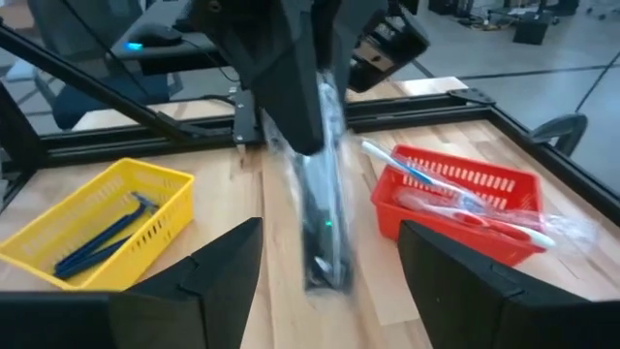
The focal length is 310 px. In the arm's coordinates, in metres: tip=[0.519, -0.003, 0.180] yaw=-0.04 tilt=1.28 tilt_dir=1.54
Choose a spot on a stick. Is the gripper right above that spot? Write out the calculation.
Stick: at (325, 223)
Going straight down, the gripper lands at: (337, 229)
Offset right in the picture ≈ -0.004 m
Offset up in the picture ≈ -0.004 m
Picture right, in the arm's axes = (cos(yaw), sin(yaw)) = (cos(-0.04), sin(-0.04)) = (0.999, -0.040)
Picture up, in the arm's axes = (-sin(yaw), cos(yaw)) = (0.040, 0.999)
Move = offset right × picture right + offset up × picture up = -0.004 × (0.999, -0.040) + (-0.004) × (0.040, 0.999) = (-0.004, -0.004) m
New position = tip + move = (0.519, -0.003) + (-0.004, -0.004) = (0.515, -0.007) m
Distance to move = √((-0.004)² + (-0.004)²) = 0.006 m
Lined up (within 0.02 m)? 0.006 < 0.02, so yes
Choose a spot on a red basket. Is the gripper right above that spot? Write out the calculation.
Red basket: at (455, 188)
Going straight down, the gripper lands at: (337, 229)
Offset right in the picture ≈ 0.148 m
Offset up in the picture ≈ 0.192 m
Picture right, in the arm's axes = (cos(yaw), sin(yaw)) = (cos(-0.04), sin(-0.04)) = (0.999, -0.040)
Picture up, in the arm's axes = (-sin(yaw), cos(yaw)) = (0.040, 0.999)
Move = offset right × picture right + offset up × picture up = 0.148 × (0.999, -0.040) + 0.192 × (0.040, 0.999) = (0.156, 0.186) m
New position = tip + move = (0.519, -0.003) + (0.156, 0.186) = (0.675, 0.183) m
Distance to move = √(0.156² + 0.186²) = 0.243 m
Lined up (within 0.02 m)? 0.243 ≥ 0.02, so no
